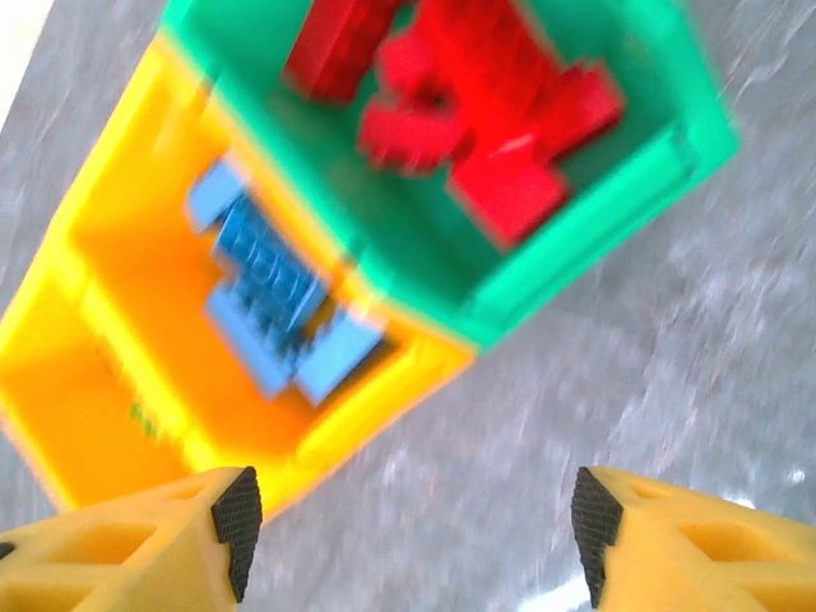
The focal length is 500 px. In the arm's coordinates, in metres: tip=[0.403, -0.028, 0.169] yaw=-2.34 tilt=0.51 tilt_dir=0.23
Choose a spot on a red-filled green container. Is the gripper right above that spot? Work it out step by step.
Red-filled green container: at (580, 244)
Where the gripper would land: (557, 321)
Offset right in the picture: about 0.013 m
Offset up in the picture: about 0.039 m
Picture right, in the arm's axes = (cos(yaw), sin(yaw)) = (cos(-2.34), sin(-2.34)) = (-0.696, -0.718)
Picture up, in the arm's axes = (-sin(yaw), cos(yaw)) = (0.718, -0.696)
Move = offset right * picture right + offset up * picture up = 0.013 * (-0.696, -0.718) + 0.039 * (0.718, -0.696) = (0.019, -0.036) m
Goal = tip + move = (0.403, -0.028) + (0.019, -0.036) = (0.422, -0.064) m
Distance to move = sqrt(0.019^2 + (-0.036)^2) = 0.041 m
Lined up (within 0.02 m)? 0.041 >= 0.02, so no
